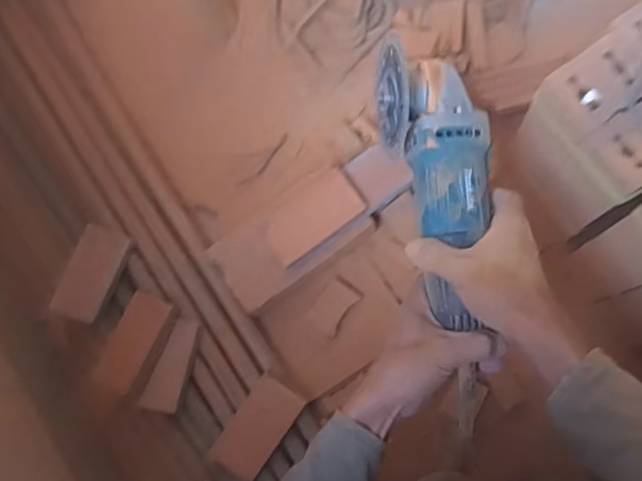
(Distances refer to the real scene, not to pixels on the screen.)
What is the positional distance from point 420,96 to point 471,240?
128mm

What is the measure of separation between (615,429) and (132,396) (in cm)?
53.0

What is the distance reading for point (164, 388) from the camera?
2.130ft

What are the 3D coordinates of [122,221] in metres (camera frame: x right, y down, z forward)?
(-0.253, -0.019, 0.734)

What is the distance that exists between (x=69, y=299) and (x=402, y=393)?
449 mm

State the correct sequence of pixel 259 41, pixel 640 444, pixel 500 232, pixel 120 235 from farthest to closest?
pixel 259 41, pixel 120 235, pixel 500 232, pixel 640 444

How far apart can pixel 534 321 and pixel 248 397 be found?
377mm

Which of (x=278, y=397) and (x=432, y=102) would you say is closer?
(x=432, y=102)

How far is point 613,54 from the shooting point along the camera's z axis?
48.5cm

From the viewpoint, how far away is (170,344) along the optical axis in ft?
2.185

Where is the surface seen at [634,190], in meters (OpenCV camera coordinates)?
(0.273, -0.042, 0.465)

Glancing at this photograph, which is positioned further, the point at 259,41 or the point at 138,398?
the point at 259,41

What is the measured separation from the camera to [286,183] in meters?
0.747

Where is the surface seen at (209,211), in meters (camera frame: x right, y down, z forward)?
(-0.147, -0.033, 0.753)

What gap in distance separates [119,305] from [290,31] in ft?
1.409

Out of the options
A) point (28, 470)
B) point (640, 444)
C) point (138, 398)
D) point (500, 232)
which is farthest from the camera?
point (138, 398)

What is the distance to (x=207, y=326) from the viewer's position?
2.257 ft

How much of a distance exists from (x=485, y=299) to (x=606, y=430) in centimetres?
12.4

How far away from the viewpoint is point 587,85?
0.481 meters

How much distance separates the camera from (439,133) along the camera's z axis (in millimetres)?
450

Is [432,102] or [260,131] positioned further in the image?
[260,131]

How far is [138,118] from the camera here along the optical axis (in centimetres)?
80.1

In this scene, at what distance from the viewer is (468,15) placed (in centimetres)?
73.5
